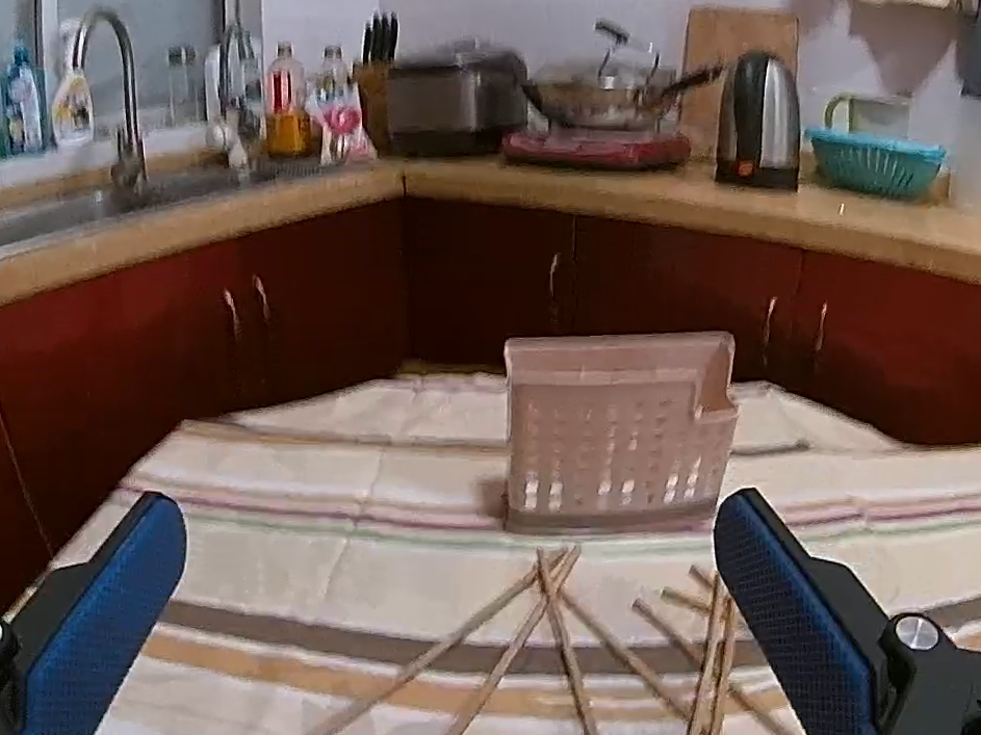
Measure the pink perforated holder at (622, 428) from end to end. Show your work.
Real size ≈ 15.7 cm
Opposite edges: (619, 337), (622, 531)
Size in pixels = √((622 − 619)² + (531 − 337)²) = 194 px
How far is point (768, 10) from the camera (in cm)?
113.6
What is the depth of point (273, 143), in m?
1.395
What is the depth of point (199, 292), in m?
0.862
